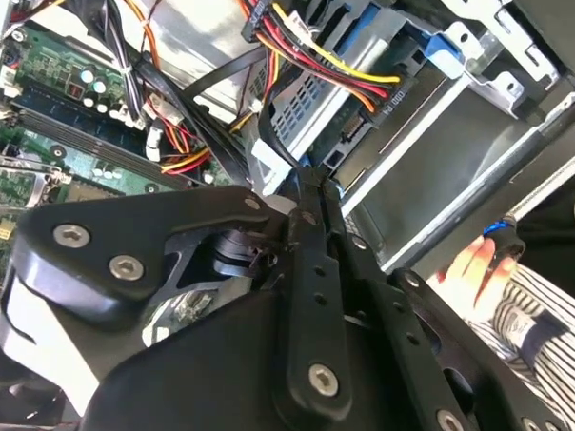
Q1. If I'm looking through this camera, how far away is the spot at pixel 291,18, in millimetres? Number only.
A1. 149

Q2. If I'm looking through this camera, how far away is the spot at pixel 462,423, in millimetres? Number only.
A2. 66

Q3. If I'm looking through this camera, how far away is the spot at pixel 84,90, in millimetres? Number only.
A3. 259

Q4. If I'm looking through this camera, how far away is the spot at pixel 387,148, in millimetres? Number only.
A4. 180

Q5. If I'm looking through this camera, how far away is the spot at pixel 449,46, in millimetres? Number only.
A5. 150

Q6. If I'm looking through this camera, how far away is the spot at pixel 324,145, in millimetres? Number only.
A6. 177

